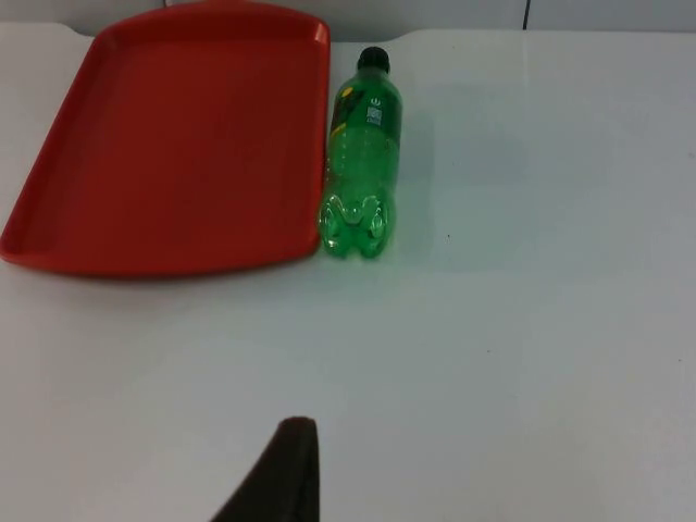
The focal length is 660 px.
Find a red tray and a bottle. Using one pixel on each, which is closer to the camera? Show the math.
Red tray: at (179, 163), depth ~ 60.0 cm
Bottle: at (356, 212), depth ~ 48.1 cm
Compare the depths: 48.1 < 60.0
Closer: bottle
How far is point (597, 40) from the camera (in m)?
0.69
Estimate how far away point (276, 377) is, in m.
0.45
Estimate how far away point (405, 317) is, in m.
0.48
